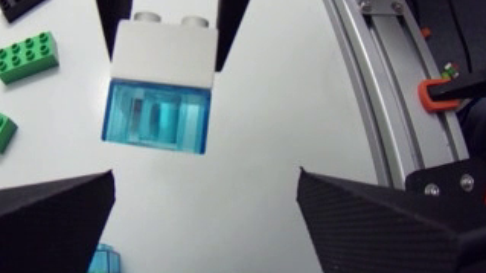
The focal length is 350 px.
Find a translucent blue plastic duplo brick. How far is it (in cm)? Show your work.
Position in the image: (156, 115)
Endpoints: (105, 110), (208, 122)
Span in the image = sqrt((208 - 105)^2 + (122 - 110)^2) = 104 px
Real span: about 3.1 cm
Depth = focal length * real span / span in the image = 350 * 3.1 / 104 = 10.4 cm
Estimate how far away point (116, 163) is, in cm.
27.1
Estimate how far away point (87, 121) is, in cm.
29.0
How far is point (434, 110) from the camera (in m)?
0.241
